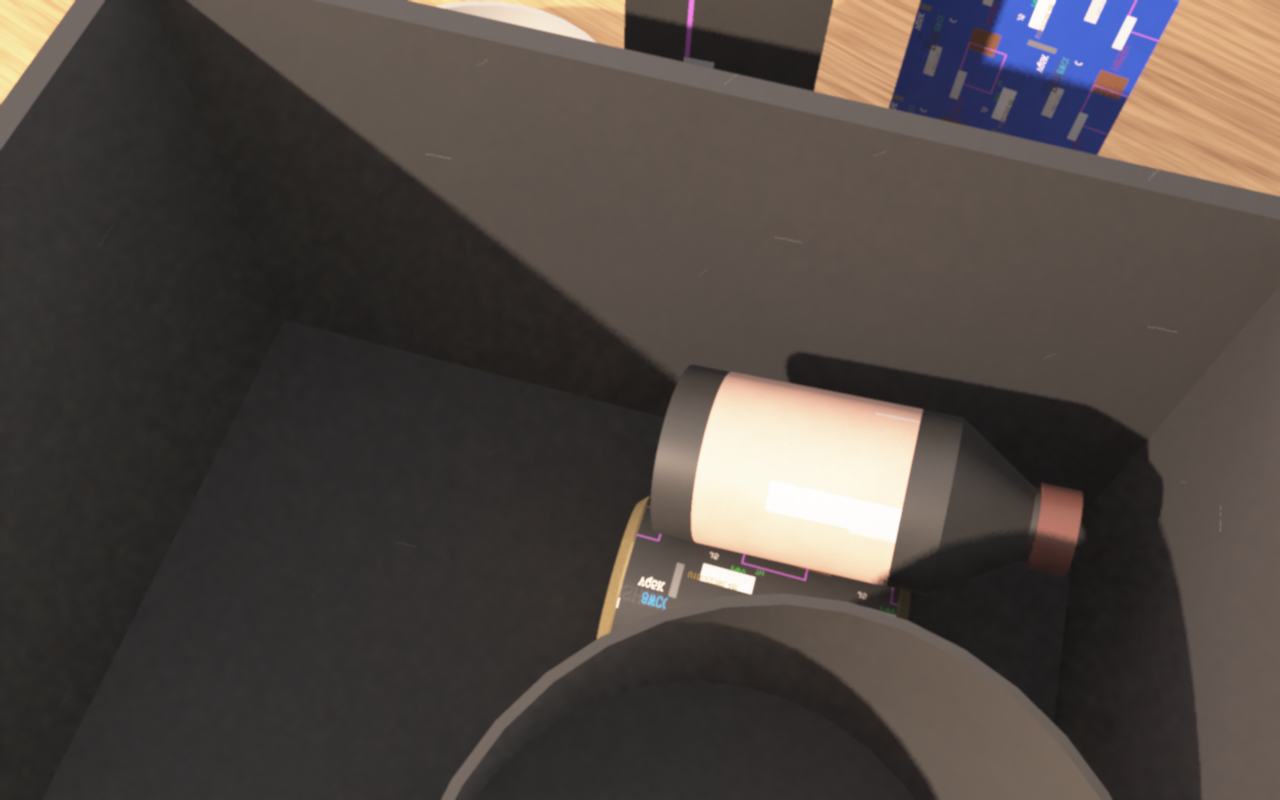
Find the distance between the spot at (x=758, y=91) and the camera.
37.8 centimeters
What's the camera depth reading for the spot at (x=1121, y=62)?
49.6 centimeters
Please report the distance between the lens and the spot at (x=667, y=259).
46.0 centimeters
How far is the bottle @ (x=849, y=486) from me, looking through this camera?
40.6 centimeters
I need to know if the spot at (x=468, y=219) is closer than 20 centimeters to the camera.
no
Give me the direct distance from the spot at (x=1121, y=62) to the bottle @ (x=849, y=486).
22.7 centimeters
